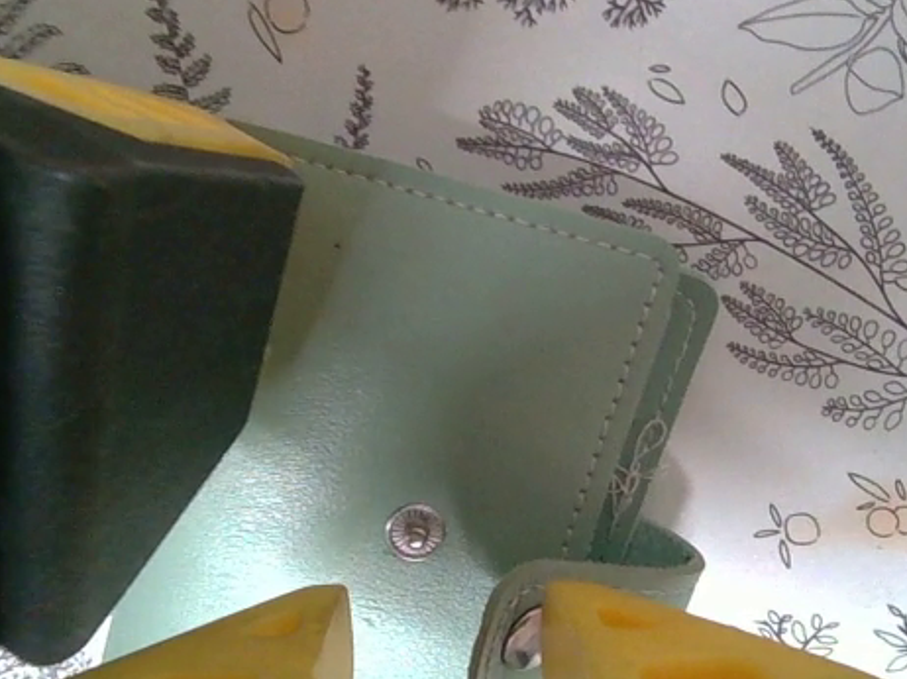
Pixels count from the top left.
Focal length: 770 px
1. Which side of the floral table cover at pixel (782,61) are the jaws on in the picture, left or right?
Left
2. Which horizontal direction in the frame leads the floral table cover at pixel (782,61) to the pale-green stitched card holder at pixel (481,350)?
Left
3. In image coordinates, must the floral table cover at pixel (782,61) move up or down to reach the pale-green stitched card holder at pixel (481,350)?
Down
